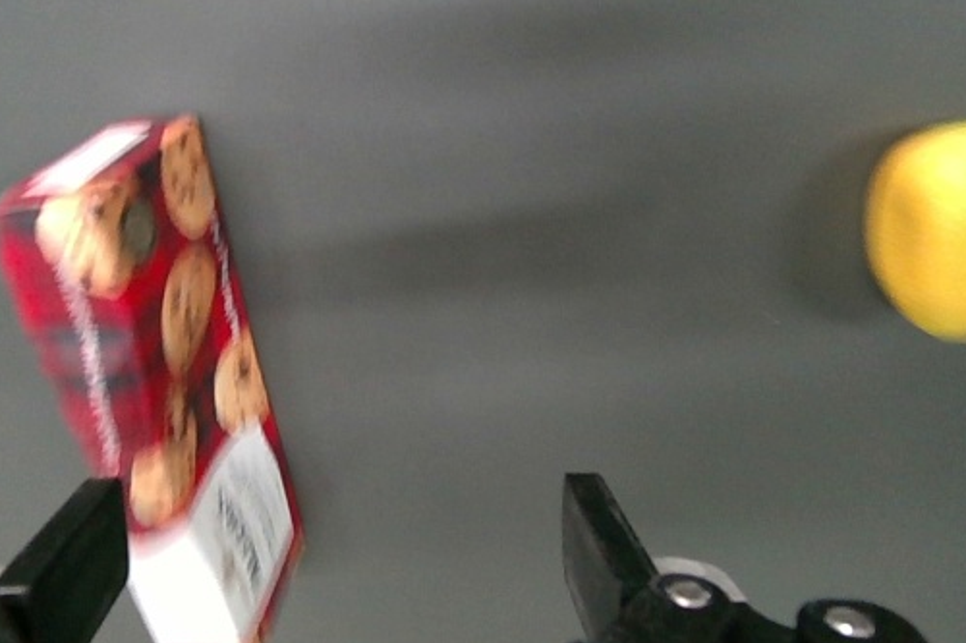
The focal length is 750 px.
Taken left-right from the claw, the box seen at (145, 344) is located 3 inches left.
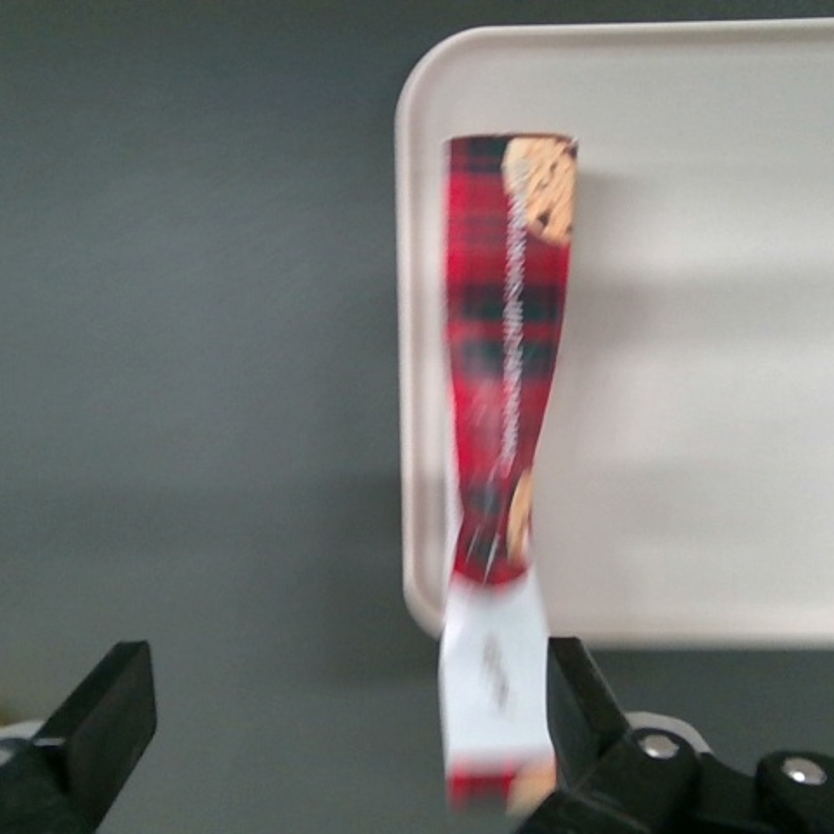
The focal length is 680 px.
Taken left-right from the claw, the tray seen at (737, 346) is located 6 inches right.
